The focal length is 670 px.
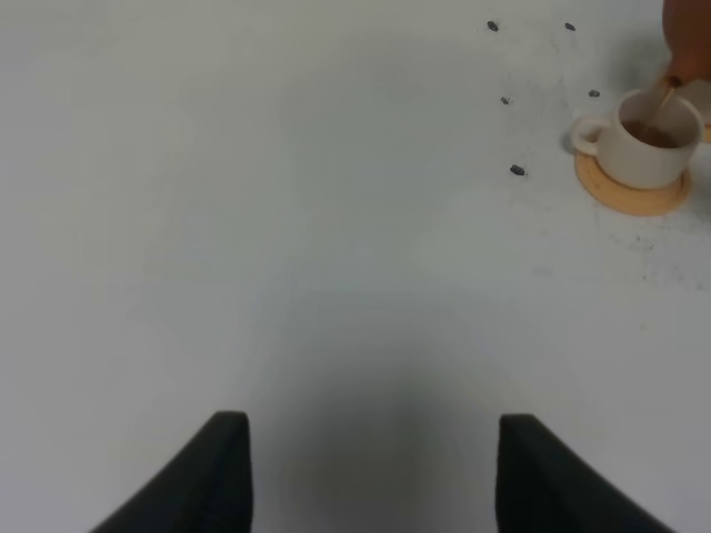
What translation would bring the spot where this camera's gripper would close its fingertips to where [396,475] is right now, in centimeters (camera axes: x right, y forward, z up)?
(1.3, 20.5, -7.0)

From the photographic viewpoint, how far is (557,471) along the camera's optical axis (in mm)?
98

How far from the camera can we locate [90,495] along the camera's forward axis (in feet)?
1.033

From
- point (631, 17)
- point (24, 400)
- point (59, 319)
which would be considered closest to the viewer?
point (24, 400)

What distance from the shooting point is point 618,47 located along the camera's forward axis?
50.9 cm

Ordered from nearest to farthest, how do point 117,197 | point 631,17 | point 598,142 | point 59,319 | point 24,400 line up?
point 24,400 → point 59,319 → point 117,197 → point 598,142 → point 631,17

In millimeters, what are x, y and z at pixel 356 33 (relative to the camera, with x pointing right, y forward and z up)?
(-4, 497, 174)

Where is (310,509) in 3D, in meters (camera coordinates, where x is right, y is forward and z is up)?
(-0.024, 0.318, -0.112)

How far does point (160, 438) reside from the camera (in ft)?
1.085

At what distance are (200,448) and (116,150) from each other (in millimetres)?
359

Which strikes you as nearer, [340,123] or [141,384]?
[141,384]

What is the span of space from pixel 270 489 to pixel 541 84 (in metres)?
0.332

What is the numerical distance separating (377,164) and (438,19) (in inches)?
6.05

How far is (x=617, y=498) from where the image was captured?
9.0cm

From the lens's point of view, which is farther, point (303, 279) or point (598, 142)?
point (598, 142)

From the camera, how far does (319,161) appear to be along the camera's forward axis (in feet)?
1.410

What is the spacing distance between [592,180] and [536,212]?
0.151 ft

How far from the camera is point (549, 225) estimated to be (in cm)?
41.5

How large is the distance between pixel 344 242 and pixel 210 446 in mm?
298

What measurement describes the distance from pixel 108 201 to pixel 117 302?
7.0 centimetres

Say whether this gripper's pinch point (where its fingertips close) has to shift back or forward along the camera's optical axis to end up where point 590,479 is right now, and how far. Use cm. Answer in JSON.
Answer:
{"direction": "back", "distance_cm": 3.0}

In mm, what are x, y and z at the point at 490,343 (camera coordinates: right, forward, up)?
(71, 370, -40)

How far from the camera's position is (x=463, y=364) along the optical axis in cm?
36.2

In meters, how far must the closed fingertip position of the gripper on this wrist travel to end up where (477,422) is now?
0.234

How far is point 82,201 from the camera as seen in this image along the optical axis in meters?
0.401

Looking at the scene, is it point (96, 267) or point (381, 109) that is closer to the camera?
point (96, 267)

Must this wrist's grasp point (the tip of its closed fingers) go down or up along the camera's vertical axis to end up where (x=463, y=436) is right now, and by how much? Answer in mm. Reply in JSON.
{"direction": "down", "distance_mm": 54}
